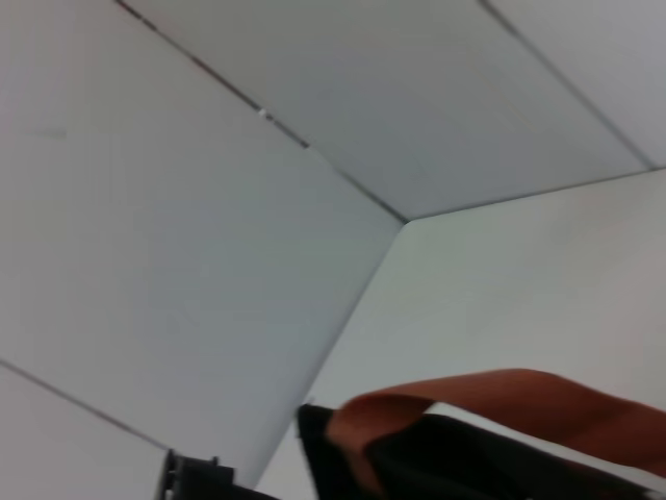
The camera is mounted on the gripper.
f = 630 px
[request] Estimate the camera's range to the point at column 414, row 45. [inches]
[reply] About 21.0in
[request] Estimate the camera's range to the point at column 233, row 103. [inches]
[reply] About 30.4in
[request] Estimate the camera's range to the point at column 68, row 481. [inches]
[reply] About 27.3in
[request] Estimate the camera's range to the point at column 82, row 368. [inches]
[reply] About 27.6in
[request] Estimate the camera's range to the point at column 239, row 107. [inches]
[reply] About 30.5in
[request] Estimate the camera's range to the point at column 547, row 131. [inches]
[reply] About 21.3in
